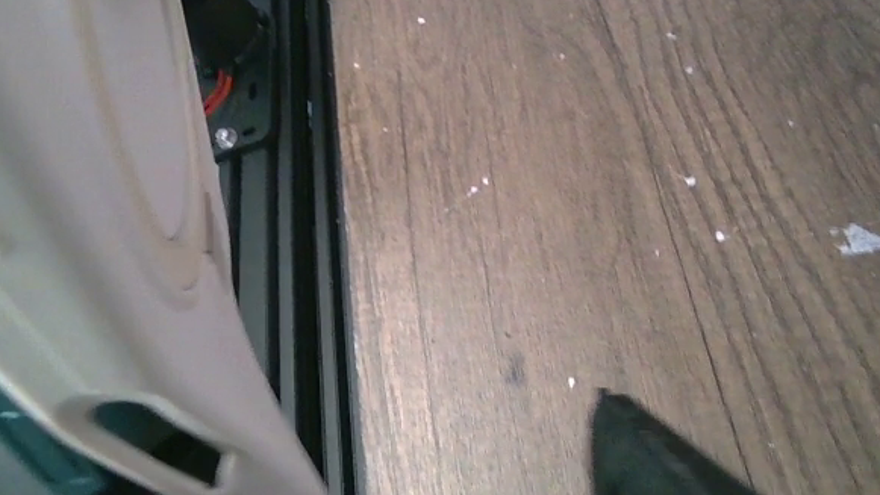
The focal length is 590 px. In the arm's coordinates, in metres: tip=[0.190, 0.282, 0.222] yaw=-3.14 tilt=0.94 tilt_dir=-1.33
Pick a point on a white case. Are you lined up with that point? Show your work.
White case: pixel (85, 288)
Where the gripper would land if lowered straight down: (561, 482)
Offset right in the picture: about -0.007 m
Offset up in the picture: about 0.003 m
Picture right, in the arm's axes = (cos(yaw), sin(yaw)) = (cos(-3.14), sin(-3.14)) = (-1.000, -0.002)
Picture up, in the arm's axes = (-sin(yaw), cos(yaw)) = (0.002, -1.000)
Move = offset right * picture right + offset up * picture up = -0.007 * (-1.000, -0.002) + 0.003 * (0.002, -1.000) = (0.007, -0.003) m
New position = tip + move = (0.190, 0.282) + (0.007, -0.003) = (0.197, 0.279) m
Length of the move = sqrt(0.007^2 + (-0.003)^2) = 0.008 m
Lined up (within 0.02 m)? 0.008 < 0.02, so yes
